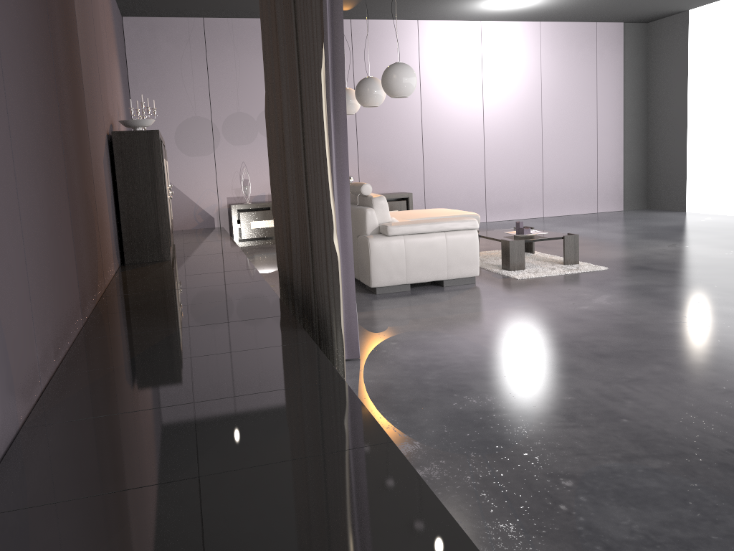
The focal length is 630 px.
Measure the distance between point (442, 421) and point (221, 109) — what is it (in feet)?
22.5

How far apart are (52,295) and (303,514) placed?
1.66 metres

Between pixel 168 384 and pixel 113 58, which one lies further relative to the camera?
pixel 113 58

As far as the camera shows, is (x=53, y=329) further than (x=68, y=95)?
No

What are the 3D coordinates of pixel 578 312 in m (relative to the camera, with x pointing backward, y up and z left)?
(-4.09, -0.44, -1.36)

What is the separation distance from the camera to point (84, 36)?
4.21m

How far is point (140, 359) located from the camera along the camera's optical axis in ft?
8.29

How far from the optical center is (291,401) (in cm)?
200

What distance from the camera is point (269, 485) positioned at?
1.48 meters

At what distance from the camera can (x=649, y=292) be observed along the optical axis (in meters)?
4.55

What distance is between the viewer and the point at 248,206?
8.34m

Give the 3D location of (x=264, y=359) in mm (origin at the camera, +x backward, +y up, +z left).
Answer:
(-2452, -444, 397)

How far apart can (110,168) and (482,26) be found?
20.8ft

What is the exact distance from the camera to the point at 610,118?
1021 cm

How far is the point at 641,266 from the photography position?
554 cm

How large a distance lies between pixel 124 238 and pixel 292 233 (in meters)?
2.04

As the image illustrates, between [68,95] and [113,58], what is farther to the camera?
[113,58]

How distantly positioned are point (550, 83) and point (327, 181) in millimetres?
8014

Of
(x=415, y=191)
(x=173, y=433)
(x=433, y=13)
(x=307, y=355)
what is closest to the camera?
(x=173, y=433)

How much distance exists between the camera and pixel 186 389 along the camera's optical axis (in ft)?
7.06

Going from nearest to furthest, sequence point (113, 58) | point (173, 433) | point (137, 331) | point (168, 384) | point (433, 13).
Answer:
point (173, 433) < point (168, 384) < point (137, 331) < point (113, 58) < point (433, 13)

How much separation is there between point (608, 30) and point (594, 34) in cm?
26

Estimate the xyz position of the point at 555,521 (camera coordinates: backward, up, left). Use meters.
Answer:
(-1.80, -0.78, -0.53)
